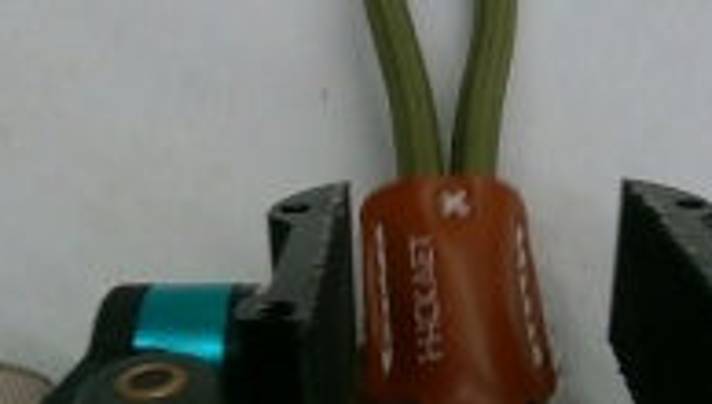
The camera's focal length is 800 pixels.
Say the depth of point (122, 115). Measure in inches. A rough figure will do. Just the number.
6
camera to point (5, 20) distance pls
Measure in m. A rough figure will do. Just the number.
0.15
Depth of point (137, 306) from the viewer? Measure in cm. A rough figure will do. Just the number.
8
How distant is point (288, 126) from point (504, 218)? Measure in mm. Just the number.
46
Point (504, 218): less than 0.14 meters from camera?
yes
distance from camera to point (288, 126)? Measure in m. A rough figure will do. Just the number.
0.14
